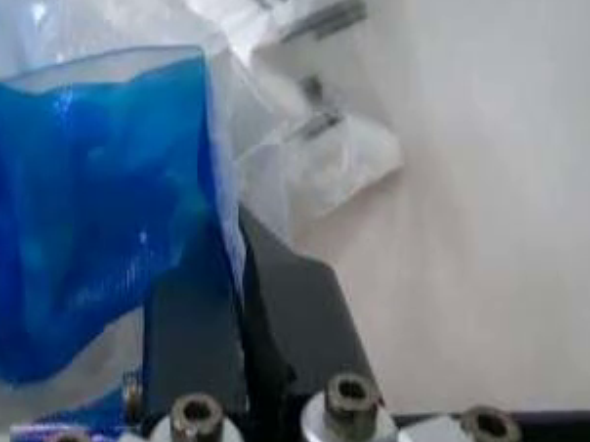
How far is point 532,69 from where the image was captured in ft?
1.497

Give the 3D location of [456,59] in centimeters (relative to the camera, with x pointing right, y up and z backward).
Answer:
(10.6, 8.2, -46.8)

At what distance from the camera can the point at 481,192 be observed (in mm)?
478

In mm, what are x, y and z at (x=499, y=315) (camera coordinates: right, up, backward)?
(141, -51, -489)

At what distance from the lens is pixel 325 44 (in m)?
0.437

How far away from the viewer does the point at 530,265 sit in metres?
0.478

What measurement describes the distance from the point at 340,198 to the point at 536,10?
153 mm

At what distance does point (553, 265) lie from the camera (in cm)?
47.3

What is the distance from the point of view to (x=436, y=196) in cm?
48.7

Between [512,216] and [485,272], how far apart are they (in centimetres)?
3.5

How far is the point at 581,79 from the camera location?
450 millimetres

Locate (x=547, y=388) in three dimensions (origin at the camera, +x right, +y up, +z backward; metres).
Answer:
(0.173, -0.089, -0.488)

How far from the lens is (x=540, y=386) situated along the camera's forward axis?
19.26 inches

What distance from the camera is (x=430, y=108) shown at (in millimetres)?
477

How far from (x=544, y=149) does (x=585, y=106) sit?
0.030 m
